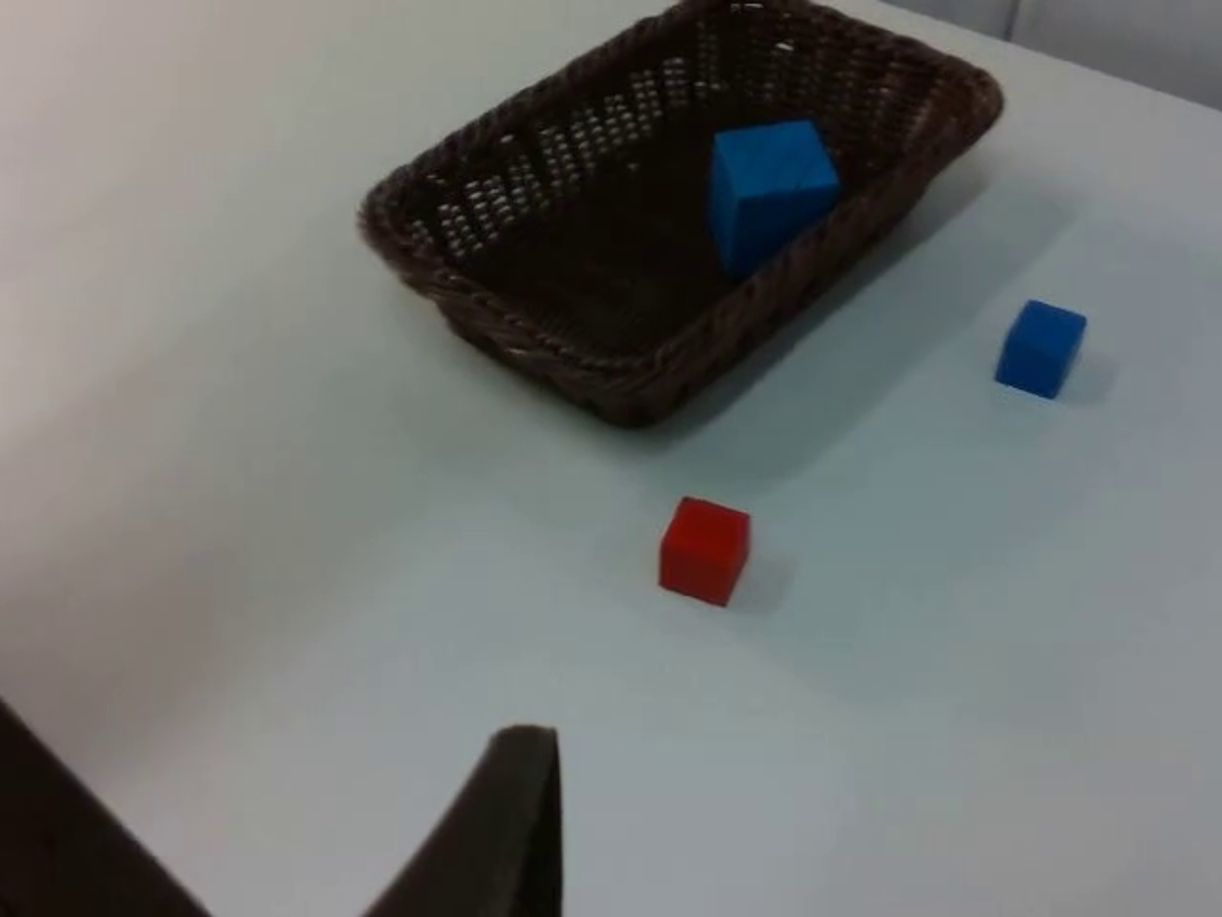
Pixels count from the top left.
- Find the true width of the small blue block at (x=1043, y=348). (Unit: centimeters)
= 3
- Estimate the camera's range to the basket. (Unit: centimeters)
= 50
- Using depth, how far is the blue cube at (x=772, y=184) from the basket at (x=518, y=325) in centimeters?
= 14
